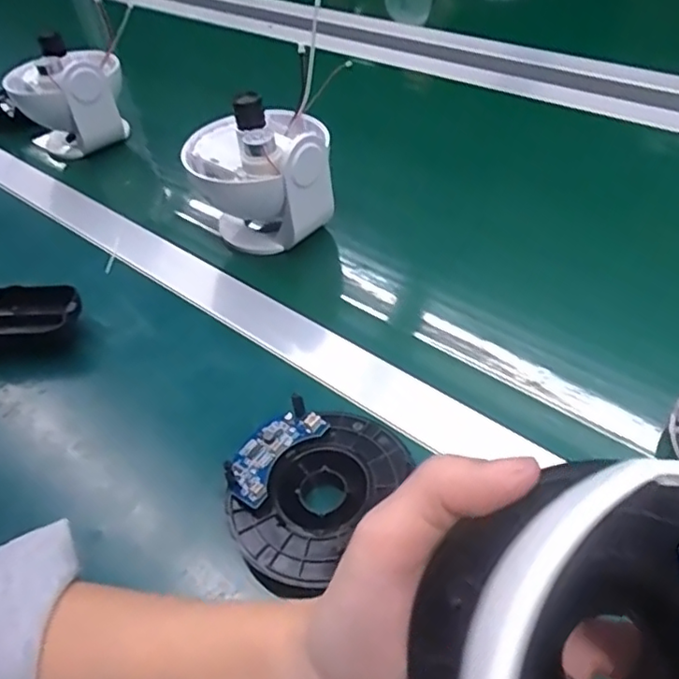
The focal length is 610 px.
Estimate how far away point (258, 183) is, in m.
0.458
